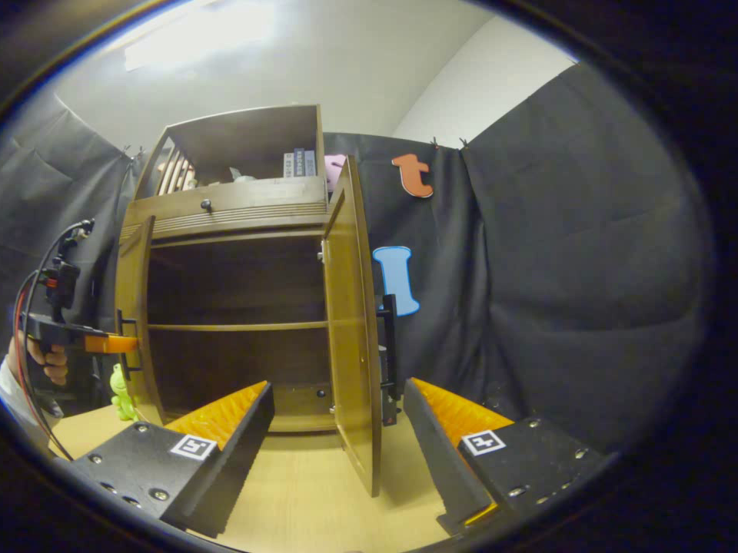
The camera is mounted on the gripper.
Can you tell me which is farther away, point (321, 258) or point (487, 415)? Point (321, 258) sits farther back.
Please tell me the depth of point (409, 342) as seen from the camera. Roughly 94.3 centimeters.
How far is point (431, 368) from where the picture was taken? Estimated at 94.2 centimeters.
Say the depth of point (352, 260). About 26.8 centimeters.
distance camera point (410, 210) It's about 106.0 centimeters away.
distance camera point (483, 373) I'd say 98.6 centimeters.
